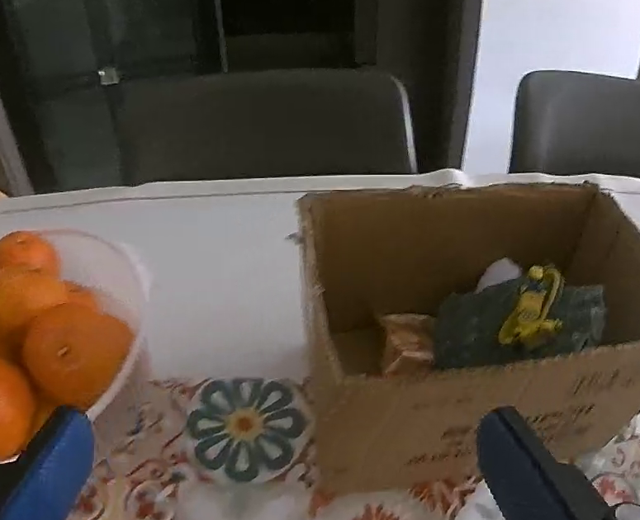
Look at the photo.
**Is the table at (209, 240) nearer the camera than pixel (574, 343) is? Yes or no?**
No

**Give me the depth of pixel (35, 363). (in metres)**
0.29 m

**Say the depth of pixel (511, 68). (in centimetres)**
137 cm

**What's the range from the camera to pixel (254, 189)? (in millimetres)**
612 mm

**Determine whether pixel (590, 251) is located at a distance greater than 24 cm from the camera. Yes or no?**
Yes

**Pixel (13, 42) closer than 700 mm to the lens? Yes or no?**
No

